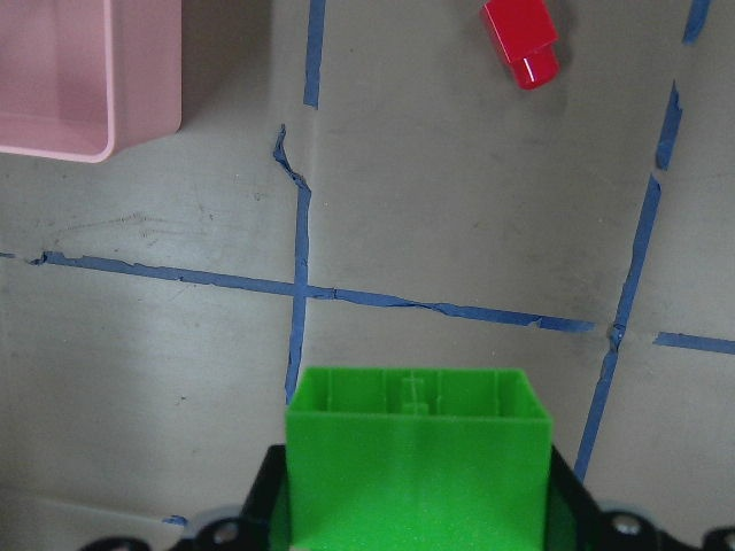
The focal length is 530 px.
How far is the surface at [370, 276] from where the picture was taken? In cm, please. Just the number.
40
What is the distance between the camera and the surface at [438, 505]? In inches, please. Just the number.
5
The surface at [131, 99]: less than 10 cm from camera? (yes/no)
No.
